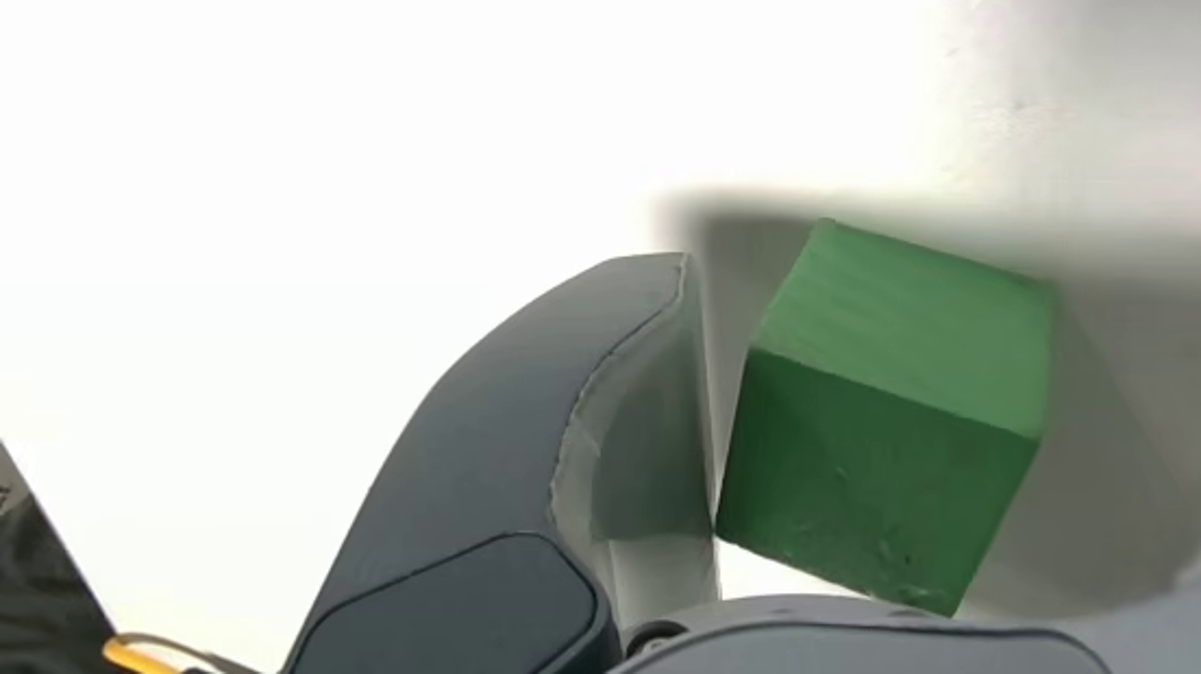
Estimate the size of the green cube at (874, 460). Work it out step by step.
Actual size ≈ 5.2 cm
Edge pixels: (838, 581), (937, 254)
Size in the image = √((937 − 838)² + (581 − 254)²) = 342 px
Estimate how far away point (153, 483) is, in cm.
29.3
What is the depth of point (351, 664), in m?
0.066
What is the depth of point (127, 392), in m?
0.265
